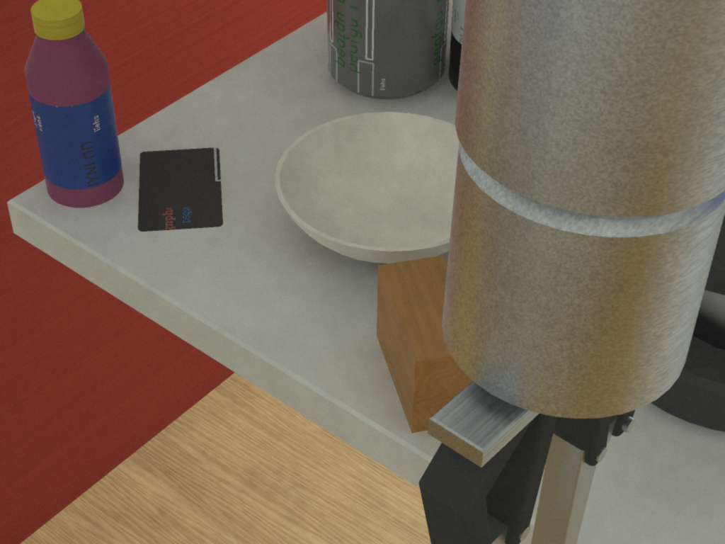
Q1. How far is the card at pixel (180, 190) from where the picture was taken, in meters? Number only.
A1. 0.848

Q2. Is the bottle at pixel (72, 108) in front of the block at pixel (417, 337), as seen from the camera? Write 1 for yes and 0 for no.
A2. 0

Q3. Guess how far the bowl at pixel (373, 185) is from the lens. (Unit: meters) Number only.
A3. 0.849

Q4. What's the z-distance of the point at (409, 533) from the camera, in meters? Number only.
A4. 1.607

Q5. For the point at (336, 448) and the point at (529, 358), which is farther from the camera?
A5. point at (336, 448)

Q6. How far apart, point to point, are the card at pixel (180, 190) and the point at (481, 464), in meters? Number only.
A6. 0.585

Q7. How do the point at (481, 464) and the point at (152, 41) compare, which is closer to the camera?
A7. point at (481, 464)

